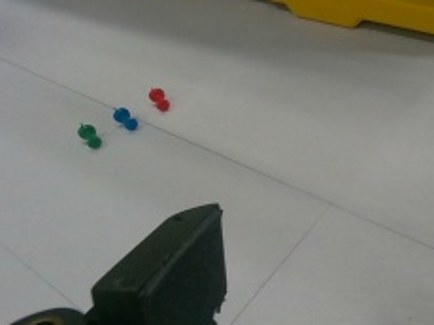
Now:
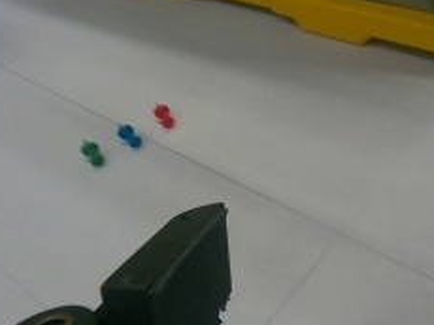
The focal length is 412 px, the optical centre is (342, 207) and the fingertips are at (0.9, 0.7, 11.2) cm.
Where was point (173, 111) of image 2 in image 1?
[168, 94]
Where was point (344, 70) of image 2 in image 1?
[335, 53]
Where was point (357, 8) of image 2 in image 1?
out of view
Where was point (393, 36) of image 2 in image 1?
[383, 18]
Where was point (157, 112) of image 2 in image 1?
[152, 96]
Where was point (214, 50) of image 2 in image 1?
[208, 36]
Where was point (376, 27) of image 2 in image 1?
[366, 9]
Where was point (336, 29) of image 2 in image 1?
[327, 13]
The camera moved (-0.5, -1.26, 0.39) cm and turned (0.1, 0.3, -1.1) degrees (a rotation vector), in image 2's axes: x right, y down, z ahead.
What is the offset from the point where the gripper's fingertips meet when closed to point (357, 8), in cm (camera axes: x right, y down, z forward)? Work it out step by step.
In image 1: out of view, so can't triangulate
Depth ≈ 25.9 cm
Right of the camera = (x − centre x) × depth / focal length = (357 − 342) × 25.9 / 412 = 0.9 cm
Down from the camera = (y − centre y) × depth / focal length = (8 − 207) × 25.9 / 412 = -12.5 cm
From the fingertips = (right, down, depth) − fingertips = (0.9, -12.5, 25.9) − (0.9, 0.7, 11.2) = (0.0, -13.2, 14.7) cm
Would the fingertips close on that exact spot? no
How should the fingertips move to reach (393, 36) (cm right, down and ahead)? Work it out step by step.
In image 1: (383, 18)
Lens distortion: small, but the parallax is too slight for a reliable depth
Depth ≈ 25.5 cm
Right of the camera = (x − centre x) × depth / focal length = (393 − 342) × 25.5 / 412 = 3.2 cm
Down from the camera = (y − centre y) × depth / focal length = (36 − 207) × 25.5 / 412 = -10.6 cm
From the fingertips = (right, down, depth) − fingertips = (3.2, -10.6, 25.5) − (0.9, 0.7, 11.2) = (2.3, -11.3, 14.3) cm
Would the fingertips close on that exact spot? no
